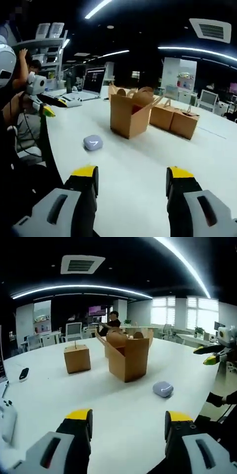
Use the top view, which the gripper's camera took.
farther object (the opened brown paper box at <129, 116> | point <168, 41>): Point <168, 41>.
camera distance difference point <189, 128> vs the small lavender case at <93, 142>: 1.8 inches.
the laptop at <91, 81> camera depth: 36.3 inches.
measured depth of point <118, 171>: 8.1 inches.
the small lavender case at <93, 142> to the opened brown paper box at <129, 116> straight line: 4.8 inches.
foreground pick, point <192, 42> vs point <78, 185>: Point <78, 185>.
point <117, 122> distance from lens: 13.3 inches.
